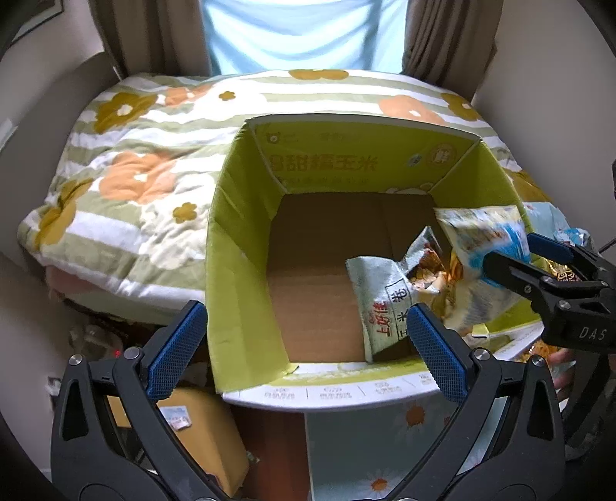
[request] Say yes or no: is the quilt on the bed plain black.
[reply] No, the quilt is light-coloured with stripes and flowers.
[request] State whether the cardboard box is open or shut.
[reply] The cardboard box is open.
[request] From the flowered quilt located at <134, 173>, how far is the spot located at <380, 301>?
[reply] 70.6 cm
[request] Can you tell me whether the flowered quilt located at <134, 173> or the green-lined cardboard box located at <239, 238> is closer to the camera?
[reply] the green-lined cardboard box
[request] I'm trying to figure out if the spot located at <380, 301> or the surface at <174, 93> is closer to the camera. Which?
[reply] the spot located at <380, 301>
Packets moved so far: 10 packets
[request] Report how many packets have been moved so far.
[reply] 10 packets have been moved so far.
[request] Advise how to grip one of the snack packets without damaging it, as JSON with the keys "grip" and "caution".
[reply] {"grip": "close the jaws gently on a loose edge or across the packet's body", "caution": "avoid squeezing hard, which could crush the contents or tear the wrapper"}
